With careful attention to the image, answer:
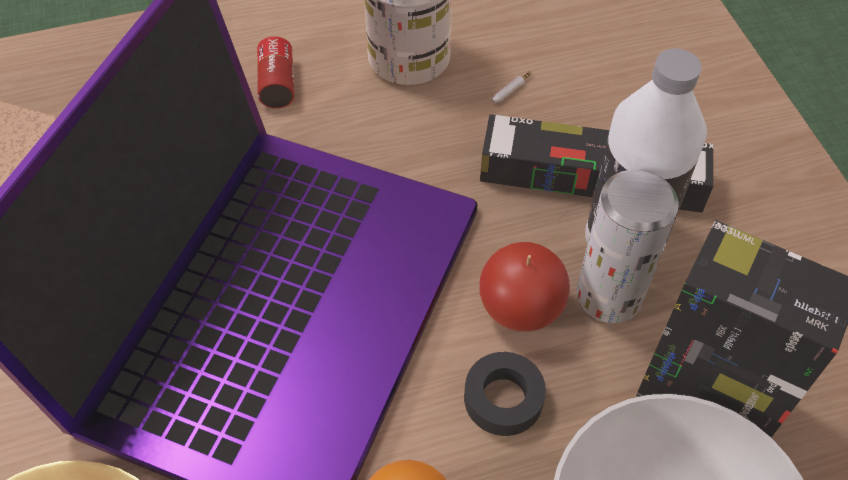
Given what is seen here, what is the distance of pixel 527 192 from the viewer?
814mm

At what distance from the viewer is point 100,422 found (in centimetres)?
68.1

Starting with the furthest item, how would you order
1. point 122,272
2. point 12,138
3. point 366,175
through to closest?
point 366,175 > point 12,138 > point 122,272

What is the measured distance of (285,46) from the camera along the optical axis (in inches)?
34.43

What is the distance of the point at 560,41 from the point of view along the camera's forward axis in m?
0.919

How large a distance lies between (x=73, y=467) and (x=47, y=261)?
15.2cm

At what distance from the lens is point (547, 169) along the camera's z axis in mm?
791

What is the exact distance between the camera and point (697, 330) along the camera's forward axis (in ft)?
1.971

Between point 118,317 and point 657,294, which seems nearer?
point 118,317

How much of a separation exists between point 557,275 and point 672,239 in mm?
142

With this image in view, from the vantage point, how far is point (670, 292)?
75.7cm

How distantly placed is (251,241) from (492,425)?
0.820 feet

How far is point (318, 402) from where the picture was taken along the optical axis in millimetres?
690

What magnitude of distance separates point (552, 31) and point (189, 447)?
52.6 cm

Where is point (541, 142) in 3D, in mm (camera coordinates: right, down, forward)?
(99, -82, 796)

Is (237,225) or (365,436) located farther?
(237,225)

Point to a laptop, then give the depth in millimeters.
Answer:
(212,270), 753 millimeters

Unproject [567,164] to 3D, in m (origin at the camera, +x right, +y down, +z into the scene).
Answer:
(0.119, -0.063, 0.783)
